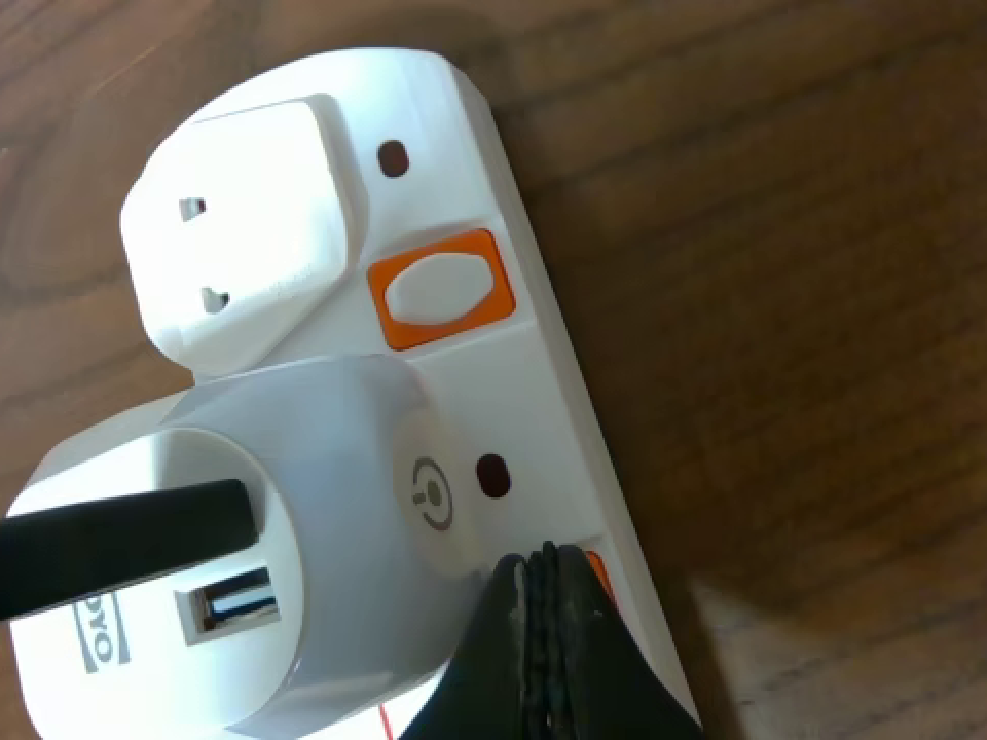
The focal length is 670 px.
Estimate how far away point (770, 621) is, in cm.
11.2
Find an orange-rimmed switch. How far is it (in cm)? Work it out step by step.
Pixel: (439, 286)
Opposite edges: (378, 310), (503, 269)
Apparent span = √((503 − 378)² + (310 − 269)²) = 132 px
True span ≈ 2.2 cm
Depth = focal length × true span ÷ apparent span = 670 × 2.2 ÷ 132 = 11.2 cm
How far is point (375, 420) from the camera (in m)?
0.083
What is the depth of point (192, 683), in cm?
8.1
